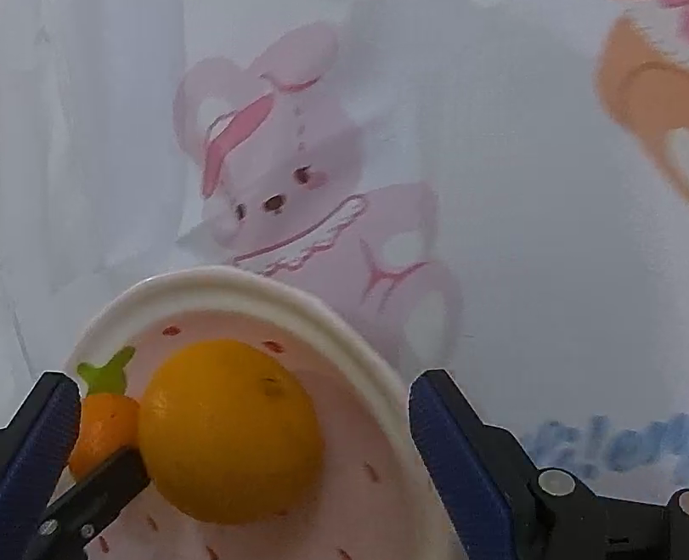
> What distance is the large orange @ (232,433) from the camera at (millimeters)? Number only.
146
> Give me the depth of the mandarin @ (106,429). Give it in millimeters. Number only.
166
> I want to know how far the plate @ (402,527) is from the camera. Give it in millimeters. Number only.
156
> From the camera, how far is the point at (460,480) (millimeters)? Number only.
92
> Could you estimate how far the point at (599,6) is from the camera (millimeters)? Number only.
126
